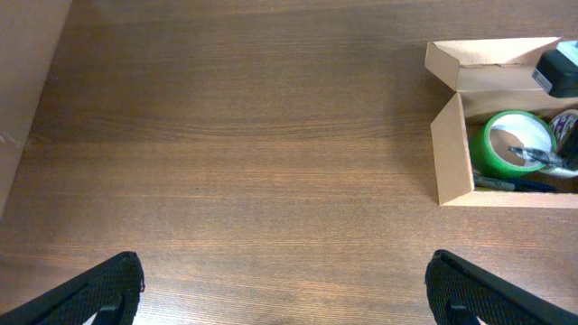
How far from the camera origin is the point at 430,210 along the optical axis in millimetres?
432

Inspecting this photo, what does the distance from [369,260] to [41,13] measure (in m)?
0.780

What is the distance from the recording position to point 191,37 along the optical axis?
584 millimetres

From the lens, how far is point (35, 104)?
1.872ft

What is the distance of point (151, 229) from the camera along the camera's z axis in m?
0.471

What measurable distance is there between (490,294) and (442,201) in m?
0.395

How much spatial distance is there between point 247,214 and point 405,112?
12.01 inches

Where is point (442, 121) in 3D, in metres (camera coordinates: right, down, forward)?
(0.222, -0.061, 0.427)

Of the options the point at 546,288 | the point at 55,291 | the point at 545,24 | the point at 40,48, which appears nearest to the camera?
the point at 55,291

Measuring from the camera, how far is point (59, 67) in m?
0.600

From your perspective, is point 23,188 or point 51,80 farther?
point 51,80

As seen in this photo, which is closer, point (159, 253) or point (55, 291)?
point (55, 291)

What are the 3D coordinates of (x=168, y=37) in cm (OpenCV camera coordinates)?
(-24.7, -25.6, 59.1)

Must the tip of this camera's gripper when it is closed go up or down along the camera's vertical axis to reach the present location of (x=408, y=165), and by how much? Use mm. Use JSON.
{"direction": "up", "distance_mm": 30}

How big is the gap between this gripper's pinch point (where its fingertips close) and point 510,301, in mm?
59

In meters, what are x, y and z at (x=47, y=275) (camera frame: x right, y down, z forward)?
(-0.391, 0.181, 0.467)

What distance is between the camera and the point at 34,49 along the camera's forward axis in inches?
22.58

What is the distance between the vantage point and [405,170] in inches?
17.89

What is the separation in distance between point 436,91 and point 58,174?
679 mm

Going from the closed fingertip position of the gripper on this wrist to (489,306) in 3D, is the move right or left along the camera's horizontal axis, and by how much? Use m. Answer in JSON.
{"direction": "right", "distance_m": 0.047}

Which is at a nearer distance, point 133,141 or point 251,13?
point 133,141

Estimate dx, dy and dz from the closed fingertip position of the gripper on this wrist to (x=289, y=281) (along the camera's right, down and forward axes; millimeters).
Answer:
(0, 137, 329)

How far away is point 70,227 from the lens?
0.488 meters

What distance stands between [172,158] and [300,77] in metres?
0.265

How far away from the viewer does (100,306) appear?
0.075 meters

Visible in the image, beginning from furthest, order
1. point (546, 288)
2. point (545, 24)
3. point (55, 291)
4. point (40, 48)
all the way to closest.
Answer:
1. point (40, 48)
2. point (545, 24)
3. point (546, 288)
4. point (55, 291)

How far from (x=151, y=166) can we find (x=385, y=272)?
0.414m
